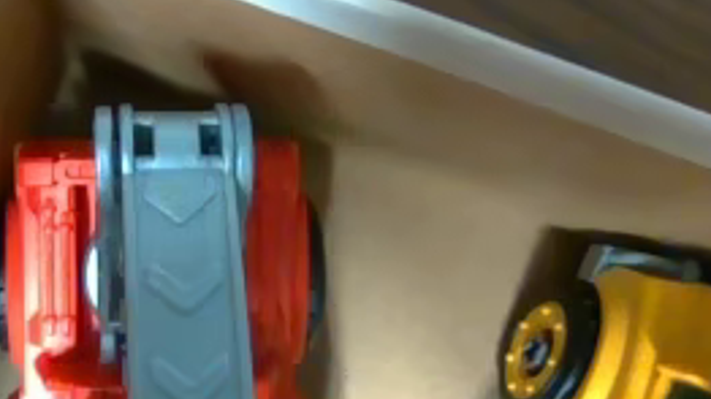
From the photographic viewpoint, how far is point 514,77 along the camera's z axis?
11.4 centimetres

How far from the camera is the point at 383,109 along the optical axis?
15.0 cm

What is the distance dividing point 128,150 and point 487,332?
0.394 feet

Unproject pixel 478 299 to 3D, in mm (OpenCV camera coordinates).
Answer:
(28, 24, 212)

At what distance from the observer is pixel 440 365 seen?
20.9cm

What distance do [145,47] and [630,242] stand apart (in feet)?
0.359

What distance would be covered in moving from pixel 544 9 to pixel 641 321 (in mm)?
81

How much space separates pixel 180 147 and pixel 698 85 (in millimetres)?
157

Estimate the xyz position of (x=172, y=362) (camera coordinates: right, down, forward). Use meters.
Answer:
(-0.022, 0.019, 0.102)

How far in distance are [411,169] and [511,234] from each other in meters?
0.030

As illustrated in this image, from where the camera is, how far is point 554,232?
0.215 m

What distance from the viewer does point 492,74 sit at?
0.114 meters

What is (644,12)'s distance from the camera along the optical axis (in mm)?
229

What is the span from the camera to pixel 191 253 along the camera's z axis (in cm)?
10.9

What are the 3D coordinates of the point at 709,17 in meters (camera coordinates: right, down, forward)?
(0.084, -0.044, 0.233)

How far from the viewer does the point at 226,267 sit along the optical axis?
0.357 ft

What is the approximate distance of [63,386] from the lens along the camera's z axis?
0.452ft

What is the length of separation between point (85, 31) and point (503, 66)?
7.7 cm
